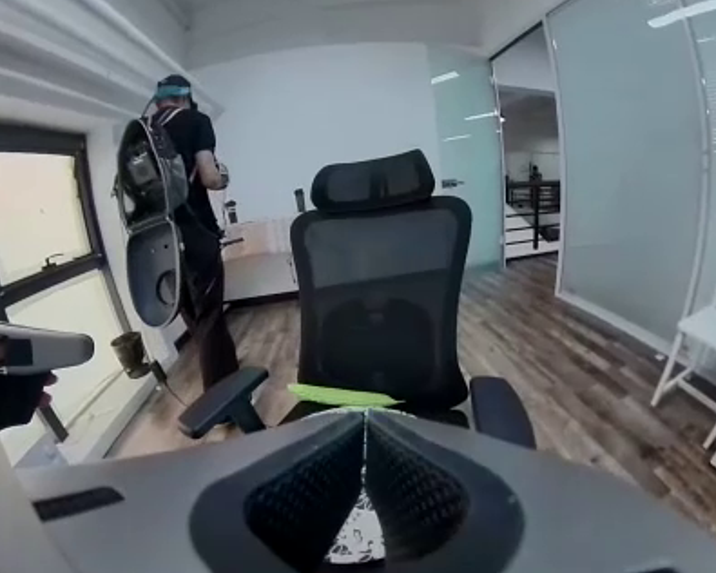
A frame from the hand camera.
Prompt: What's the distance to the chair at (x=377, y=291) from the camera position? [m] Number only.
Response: 0.74

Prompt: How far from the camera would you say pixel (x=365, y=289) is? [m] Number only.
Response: 0.75

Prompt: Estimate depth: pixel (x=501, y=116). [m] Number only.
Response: 2.41

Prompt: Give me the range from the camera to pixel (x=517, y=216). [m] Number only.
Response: 3.03

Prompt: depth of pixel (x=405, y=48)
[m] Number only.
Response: 2.14

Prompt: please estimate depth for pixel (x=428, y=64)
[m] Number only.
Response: 2.20

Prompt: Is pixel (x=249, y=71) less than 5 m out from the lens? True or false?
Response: true

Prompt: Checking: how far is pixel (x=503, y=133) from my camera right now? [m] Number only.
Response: 2.46

